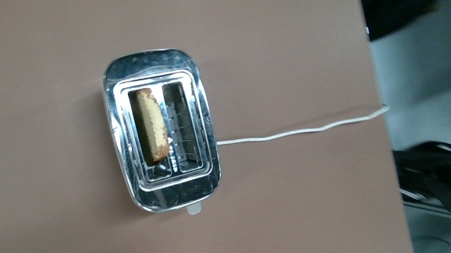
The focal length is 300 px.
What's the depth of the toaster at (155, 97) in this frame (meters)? 0.456
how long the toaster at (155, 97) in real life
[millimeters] 244
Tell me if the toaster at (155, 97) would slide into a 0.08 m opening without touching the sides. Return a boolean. false
